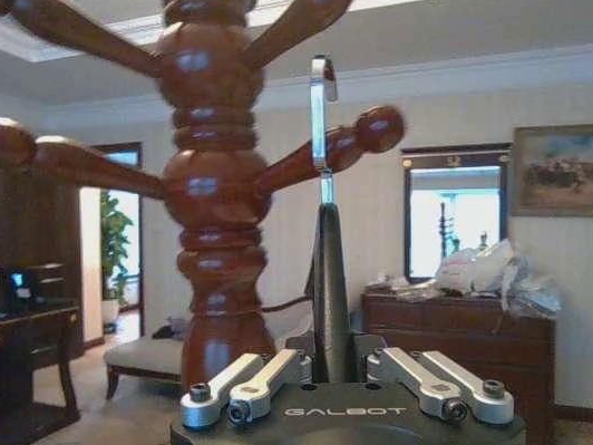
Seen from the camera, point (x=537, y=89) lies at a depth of 2.98 metres.
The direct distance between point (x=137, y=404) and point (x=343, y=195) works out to 2.19 metres.
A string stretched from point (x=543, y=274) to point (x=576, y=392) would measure 0.84 metres.
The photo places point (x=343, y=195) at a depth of 3.41 metres.
